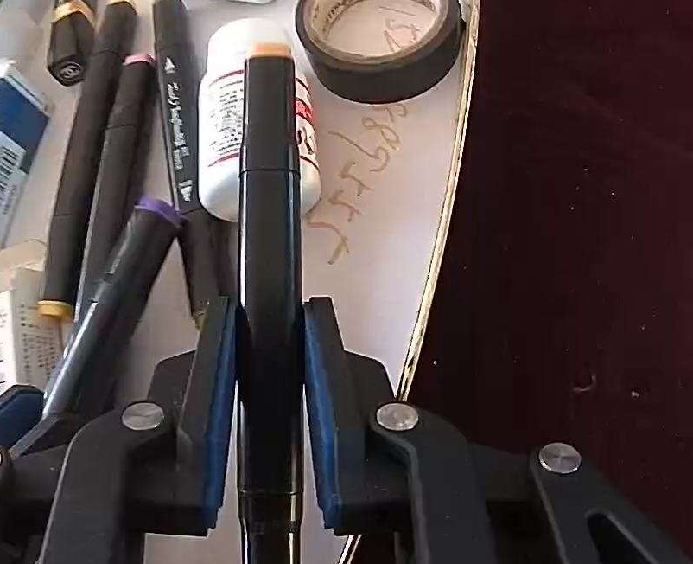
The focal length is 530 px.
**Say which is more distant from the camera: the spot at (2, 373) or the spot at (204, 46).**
the spot at (204, 46)

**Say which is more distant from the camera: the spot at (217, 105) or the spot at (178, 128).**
the spot at (178, 128)

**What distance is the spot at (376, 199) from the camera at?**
6.4 inches

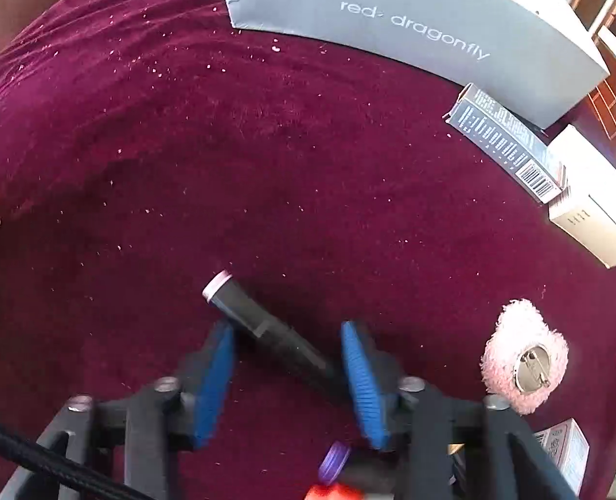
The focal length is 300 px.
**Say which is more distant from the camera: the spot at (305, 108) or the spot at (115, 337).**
the spot at (305, 108)

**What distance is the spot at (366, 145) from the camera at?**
6.7 inches

